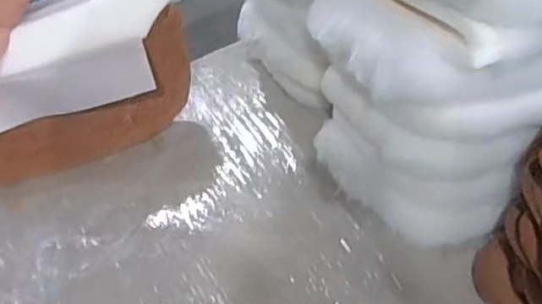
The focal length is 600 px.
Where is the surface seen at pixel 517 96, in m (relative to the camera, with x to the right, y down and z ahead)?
(0.240, -0.054, 0.604)

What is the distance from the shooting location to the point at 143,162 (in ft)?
2.82

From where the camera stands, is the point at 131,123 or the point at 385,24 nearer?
the point at 385,24

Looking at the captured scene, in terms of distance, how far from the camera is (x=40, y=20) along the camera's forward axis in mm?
735

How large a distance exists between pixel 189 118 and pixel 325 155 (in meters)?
0.23

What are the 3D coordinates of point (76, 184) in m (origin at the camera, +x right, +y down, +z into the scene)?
(-0.276, 0.046, 0.843)

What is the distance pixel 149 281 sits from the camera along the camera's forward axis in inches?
28.73

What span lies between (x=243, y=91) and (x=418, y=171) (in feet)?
1.21

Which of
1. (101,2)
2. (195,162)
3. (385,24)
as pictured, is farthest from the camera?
(195,162)

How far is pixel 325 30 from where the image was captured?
655mm

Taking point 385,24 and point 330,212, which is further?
point 330,212

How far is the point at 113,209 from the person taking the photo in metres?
0.81

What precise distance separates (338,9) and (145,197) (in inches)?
14.52

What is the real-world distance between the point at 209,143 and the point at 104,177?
0.16 metres

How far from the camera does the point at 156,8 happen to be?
2.584 feet

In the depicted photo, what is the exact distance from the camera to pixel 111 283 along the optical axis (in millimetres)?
727

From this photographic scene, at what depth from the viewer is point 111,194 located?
0.82 m

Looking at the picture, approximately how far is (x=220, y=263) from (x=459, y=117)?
13.01 inches

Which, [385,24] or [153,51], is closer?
[385,24]

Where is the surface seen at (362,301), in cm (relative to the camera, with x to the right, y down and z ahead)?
(10.4, 17.2, 70.3)

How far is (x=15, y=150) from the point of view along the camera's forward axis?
2.718 feet

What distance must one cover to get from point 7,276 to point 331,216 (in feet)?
1.35

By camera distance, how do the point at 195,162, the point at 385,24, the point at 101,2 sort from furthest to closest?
the point at 195,162 > the point at 101,2 > the point at 385,24
